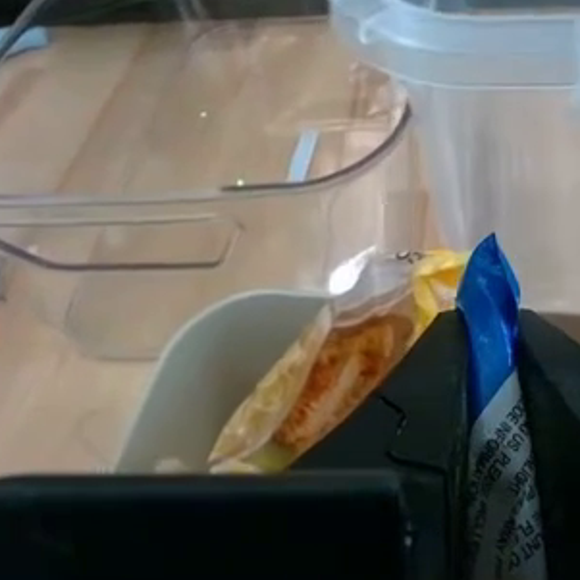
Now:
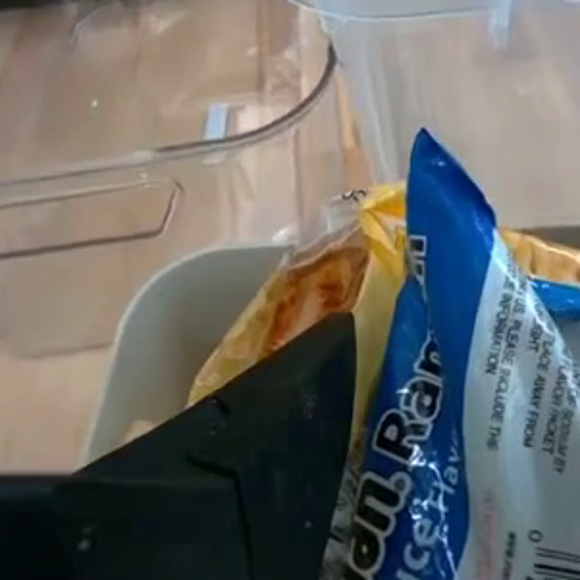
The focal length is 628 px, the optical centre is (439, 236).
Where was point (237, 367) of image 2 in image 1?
[267, 422]
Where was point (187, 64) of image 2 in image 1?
[288, 90]
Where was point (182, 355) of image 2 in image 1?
[219, 395]
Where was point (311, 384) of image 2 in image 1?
on the gripper
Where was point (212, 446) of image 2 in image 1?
on the gripper
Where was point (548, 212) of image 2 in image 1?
out of view
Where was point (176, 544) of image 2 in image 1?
on the gripper
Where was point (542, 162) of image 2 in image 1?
out of view
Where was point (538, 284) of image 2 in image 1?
out of view
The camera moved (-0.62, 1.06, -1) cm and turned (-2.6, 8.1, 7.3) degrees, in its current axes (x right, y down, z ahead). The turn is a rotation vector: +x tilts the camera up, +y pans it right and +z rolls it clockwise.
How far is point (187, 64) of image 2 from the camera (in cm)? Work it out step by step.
In image 1: (288, 90)
Lens distortion: small
Corrected for the turn = (288, 90) rotated by (2.6, -8.1, -7.3) degrees = (167, 79)
Parallax in x = 167 − 187 = -20 px
Pixels from centre = 167 − 439 = -272 px
Depth = (focal length × move right − pixels from centre × move ahead) ÷ parallax = (628 × (-0.62) − (-272) × (-1)) ÷ (-20) = (-389.36 − 272) ÷ (-20) = -661.36 ÷ (-20) = 33.1 cm
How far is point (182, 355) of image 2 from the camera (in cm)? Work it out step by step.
In image 1: (219, 395)
Lens distortion: small
Corrected for the turn = (219, 395) rotated by (2.6, -8.1, -7.3) degrees = (139, 407)
Parallax in y = 407 − 355 = 52 px
Pixels from centre = 407 − 236 = 171 px
Depth = (focal length × move down − pixels from centre × move ahead) ÷ parallax = (628 × 1.06 − 171 × (-1)) ÷ 52 = (665.68 − (-171)) ÷ 52 = 836.68 ÷ 52 = 16.1 cm
